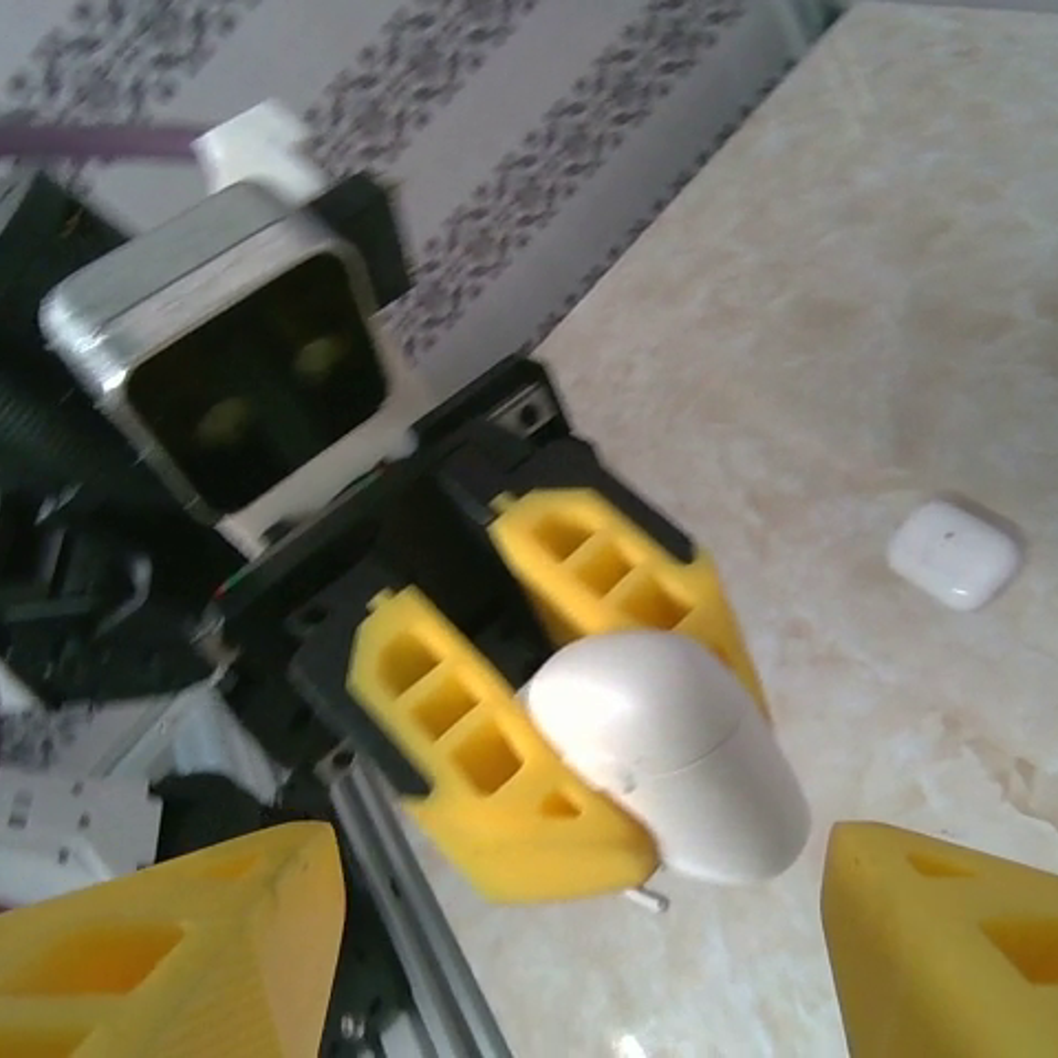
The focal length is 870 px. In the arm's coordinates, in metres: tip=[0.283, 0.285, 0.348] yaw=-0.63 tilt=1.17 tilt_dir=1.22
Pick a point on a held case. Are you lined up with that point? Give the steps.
Held case: at (671, 752)
Where the gripper would land, going straight down: below the picture
Gap right in the picture ≈ -0.001 m
Gap up in the picture ≈ 0.022 m
Picture right, in the arm's axes = (cos(yaw), sin(yaw)) = (cos(-0.63), sin(-0.63)) = (0.808, -0.589)
Picture up, in the arm's axes = (-sin(yaw), cos(yaw)) = (0.589, 0.808)
Move = gap right × picture right + gap up × picture up = -0.001 × (0.808, -0.589) + 0.022 × (0.589, 0.808) = (0.012, 0.018) m
New position = tip + move = (0.283, 0.285) + (0.012, 0.018) = (0.295, 0.303) m
Distance to move = √(0.012² + 0.018²) = 0.022 m
Lined up (within 0.02 m)? 0.022 ≥ 0.02, so no
